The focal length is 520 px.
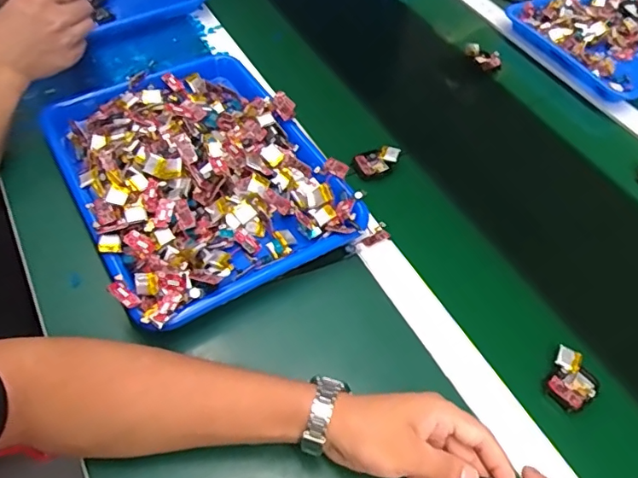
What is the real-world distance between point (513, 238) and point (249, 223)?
0.983 meters

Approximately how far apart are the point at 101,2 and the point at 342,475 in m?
0.732

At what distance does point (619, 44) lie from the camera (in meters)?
0.778

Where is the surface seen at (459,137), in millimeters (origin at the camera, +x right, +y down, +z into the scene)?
(363, -262, 1348)

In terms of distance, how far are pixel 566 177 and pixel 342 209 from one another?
2.996 ft

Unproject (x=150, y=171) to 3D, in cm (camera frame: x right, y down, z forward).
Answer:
(-16.5, -6.7, 51.2)

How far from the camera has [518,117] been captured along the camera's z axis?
1238mm

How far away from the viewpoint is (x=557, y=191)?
1.252m

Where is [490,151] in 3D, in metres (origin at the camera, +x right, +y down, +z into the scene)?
(0.433, -0.220, 1.314)

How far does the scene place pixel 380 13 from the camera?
118.8 cm

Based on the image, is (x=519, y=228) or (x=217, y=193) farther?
(x=519, y=228)

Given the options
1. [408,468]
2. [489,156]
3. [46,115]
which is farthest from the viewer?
[489,156]

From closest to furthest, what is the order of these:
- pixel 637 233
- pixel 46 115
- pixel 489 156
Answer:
pixel 46 115
pixel 637 233
pixel 489 156

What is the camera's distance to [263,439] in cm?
38.8

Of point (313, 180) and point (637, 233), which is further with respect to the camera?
point (637, 233)

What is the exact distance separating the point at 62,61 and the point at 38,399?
375 mm

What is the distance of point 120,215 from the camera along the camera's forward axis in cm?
49.4

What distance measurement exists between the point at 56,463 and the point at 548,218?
1.207 meters

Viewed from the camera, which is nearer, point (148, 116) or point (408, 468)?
point (408, 468)

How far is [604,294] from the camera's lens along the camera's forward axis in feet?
4.066

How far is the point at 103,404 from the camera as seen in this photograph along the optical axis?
366mm

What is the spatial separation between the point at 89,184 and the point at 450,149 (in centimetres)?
104.7

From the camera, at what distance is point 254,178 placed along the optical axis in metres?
0.543
